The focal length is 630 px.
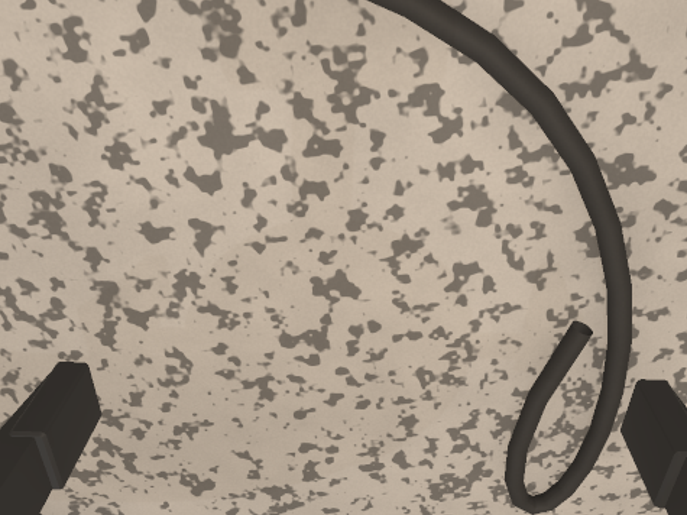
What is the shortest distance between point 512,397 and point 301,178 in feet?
0.333

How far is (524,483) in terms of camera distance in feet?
0.715

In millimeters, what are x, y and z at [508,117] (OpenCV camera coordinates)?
(40, -34, 154)

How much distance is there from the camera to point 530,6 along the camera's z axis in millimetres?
141

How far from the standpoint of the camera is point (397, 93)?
5.95 inches

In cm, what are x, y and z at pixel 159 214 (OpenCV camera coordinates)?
(-4.9, -1.1, 16.9)

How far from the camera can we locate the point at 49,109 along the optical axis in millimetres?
155

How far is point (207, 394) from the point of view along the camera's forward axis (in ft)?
0.666

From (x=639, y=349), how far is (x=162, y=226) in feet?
0.482

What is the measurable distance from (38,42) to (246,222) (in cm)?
6.2

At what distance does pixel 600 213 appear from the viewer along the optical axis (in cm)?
15.9

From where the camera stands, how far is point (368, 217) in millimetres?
169

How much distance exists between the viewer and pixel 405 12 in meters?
0.136

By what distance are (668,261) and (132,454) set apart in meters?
0.185

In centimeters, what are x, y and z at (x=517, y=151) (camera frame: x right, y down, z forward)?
(4.4, -2.7, 15.8)

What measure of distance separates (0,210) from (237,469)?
0.378 feet

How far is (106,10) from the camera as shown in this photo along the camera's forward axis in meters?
0.143
